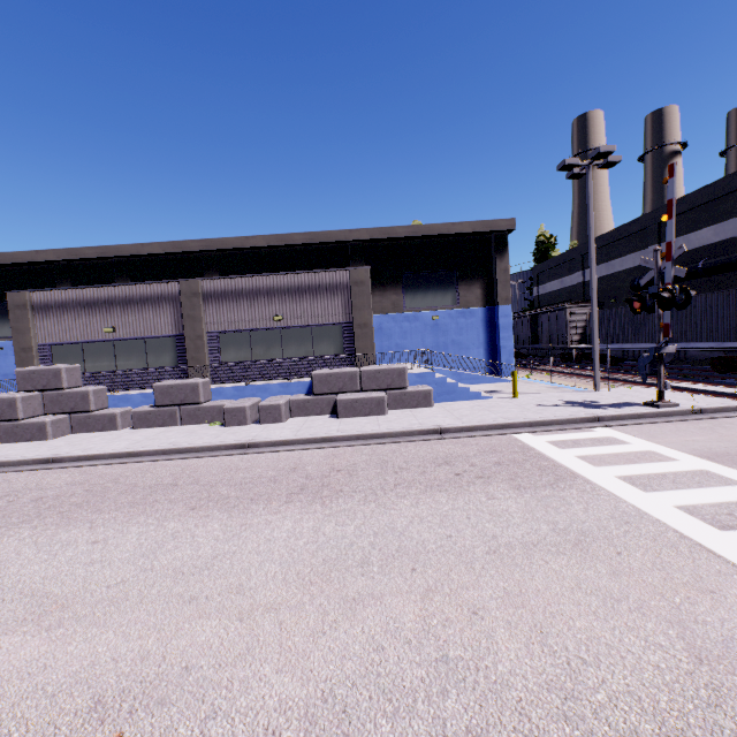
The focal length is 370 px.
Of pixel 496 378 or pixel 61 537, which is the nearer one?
pixel 61 537

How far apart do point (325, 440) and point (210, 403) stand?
6.46 metres

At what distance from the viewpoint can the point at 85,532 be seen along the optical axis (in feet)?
21.6

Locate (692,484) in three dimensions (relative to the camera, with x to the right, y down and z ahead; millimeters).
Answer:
(5962, 2129, 6777)

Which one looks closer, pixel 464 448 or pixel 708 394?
pixel 464 448

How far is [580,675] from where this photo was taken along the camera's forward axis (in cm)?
316

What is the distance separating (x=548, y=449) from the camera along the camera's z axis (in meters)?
9.41

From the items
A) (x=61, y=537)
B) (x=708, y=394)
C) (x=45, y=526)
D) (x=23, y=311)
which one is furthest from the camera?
(x=23, y=311)

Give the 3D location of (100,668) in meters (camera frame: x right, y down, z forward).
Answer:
(-2.61, 2.93, 3.60)

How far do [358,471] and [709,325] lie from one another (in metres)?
19.6

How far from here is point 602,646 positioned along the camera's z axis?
3434 millimetres

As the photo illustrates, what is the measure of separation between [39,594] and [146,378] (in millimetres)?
12870

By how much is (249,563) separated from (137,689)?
1932 millimetres

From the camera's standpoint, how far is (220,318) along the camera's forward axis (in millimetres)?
17641

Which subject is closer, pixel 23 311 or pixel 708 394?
pixel 708 394

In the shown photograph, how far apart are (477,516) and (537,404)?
30.8 feet

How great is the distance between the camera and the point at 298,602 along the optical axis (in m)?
4.33

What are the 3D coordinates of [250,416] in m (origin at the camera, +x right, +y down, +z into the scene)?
(-4.61, 1.87, 14.38)

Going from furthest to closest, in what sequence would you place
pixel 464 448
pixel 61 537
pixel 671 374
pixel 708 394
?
pixel 671 374 → pixel 708 394 → pixel 464 448 → pixel 61 537

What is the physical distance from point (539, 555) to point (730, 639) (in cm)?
185

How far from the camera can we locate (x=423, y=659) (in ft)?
11.3

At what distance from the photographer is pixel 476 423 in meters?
11.7

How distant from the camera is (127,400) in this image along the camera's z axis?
16078 mm
